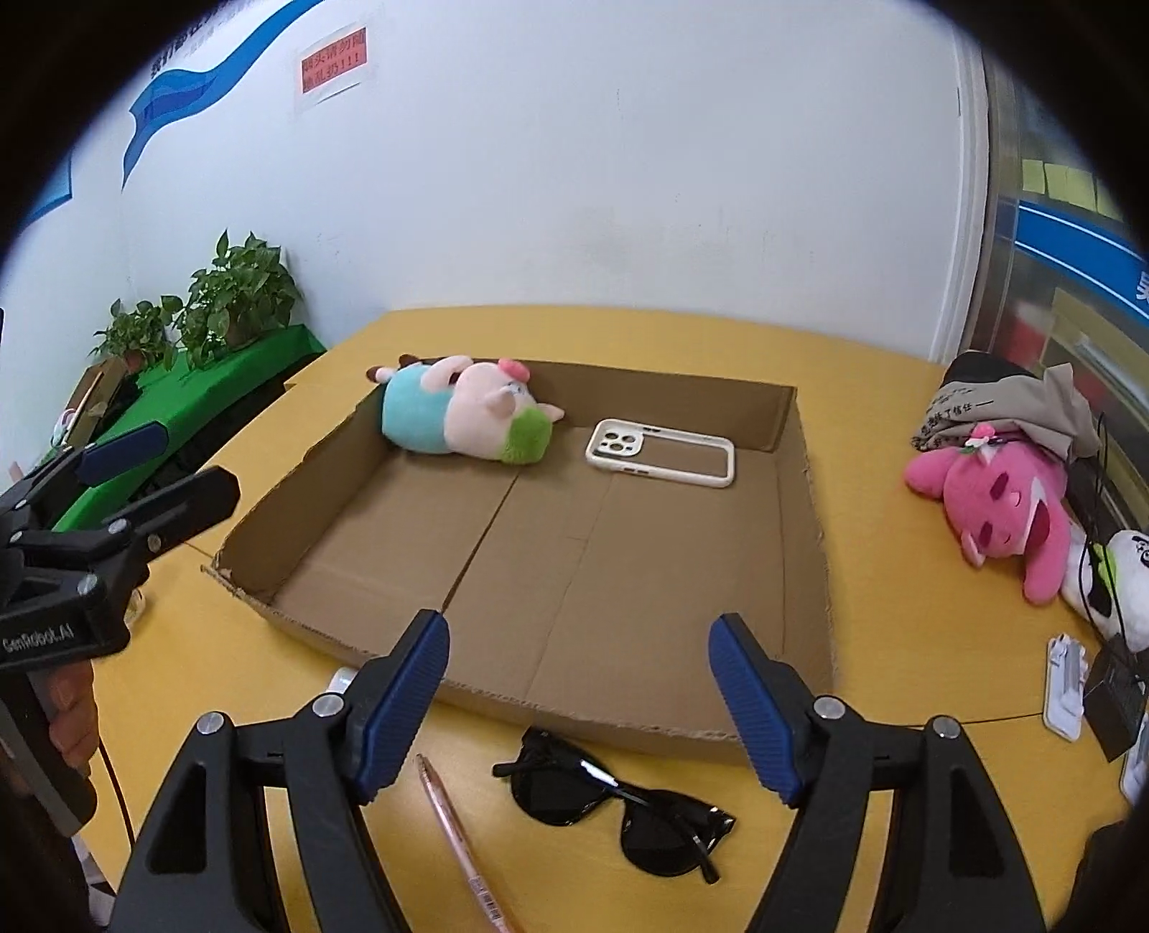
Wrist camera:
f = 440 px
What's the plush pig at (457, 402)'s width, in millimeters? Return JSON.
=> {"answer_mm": 94}
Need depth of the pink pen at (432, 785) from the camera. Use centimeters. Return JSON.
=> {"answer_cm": 21.9}
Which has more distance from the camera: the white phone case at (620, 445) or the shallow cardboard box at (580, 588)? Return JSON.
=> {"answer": "white phone case"}
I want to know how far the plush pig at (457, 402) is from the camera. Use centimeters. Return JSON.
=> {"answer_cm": 40.0}
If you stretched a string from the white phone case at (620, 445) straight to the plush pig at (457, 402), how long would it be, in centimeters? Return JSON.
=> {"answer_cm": 17.2}
